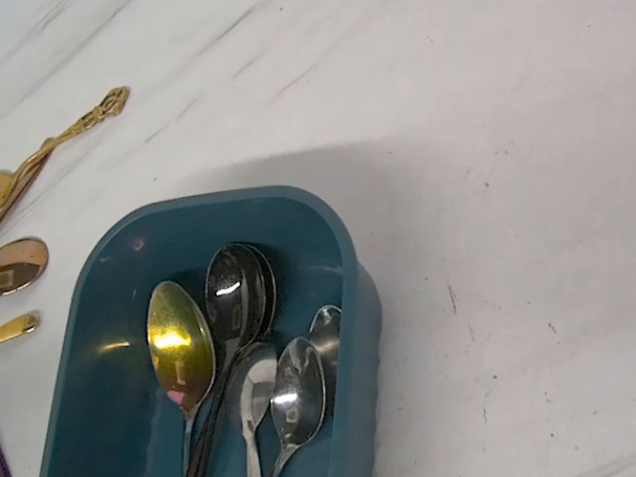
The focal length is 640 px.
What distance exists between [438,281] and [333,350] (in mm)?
64

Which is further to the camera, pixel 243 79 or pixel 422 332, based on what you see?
pixel 243 79

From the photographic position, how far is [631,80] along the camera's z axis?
319 mm

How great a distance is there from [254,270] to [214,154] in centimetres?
11.4

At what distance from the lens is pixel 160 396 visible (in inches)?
14.94

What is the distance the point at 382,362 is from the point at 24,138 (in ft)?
1.164

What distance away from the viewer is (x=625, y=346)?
0.900ft

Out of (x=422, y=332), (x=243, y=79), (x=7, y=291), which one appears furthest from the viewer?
(x=7, y=291)

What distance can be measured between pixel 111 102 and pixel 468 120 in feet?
0.893

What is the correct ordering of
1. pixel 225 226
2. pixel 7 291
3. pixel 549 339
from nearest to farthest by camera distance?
pixel 549 339 → pixel 225 226 → pixel 7 291

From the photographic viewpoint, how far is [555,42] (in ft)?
1.138

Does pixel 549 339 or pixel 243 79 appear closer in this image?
pixel 549 339

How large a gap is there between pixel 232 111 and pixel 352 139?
9.4 cm

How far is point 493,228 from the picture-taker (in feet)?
1.068

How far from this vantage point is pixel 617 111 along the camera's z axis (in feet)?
1.039

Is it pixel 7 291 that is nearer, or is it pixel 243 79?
pixel 243 79

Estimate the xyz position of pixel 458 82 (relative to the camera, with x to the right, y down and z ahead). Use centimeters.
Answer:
(8.0, -7.9, 36.7)

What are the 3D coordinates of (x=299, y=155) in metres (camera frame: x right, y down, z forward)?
(-0.009, -0.044, 0.403)

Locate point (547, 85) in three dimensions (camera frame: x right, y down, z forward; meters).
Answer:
(0.121, -0.073, 0.340)

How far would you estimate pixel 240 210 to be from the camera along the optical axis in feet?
1.107

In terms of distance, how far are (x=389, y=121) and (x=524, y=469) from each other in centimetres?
19.7

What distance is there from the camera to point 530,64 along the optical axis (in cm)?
35.0

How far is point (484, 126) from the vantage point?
34.9cm
